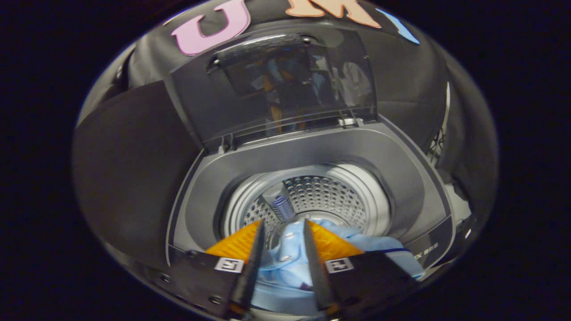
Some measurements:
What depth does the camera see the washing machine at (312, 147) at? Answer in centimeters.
23.5cm
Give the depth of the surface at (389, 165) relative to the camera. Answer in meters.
0.187m
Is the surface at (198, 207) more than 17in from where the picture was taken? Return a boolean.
false
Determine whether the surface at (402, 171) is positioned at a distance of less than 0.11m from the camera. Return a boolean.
false
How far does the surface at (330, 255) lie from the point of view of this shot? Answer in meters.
0.078m
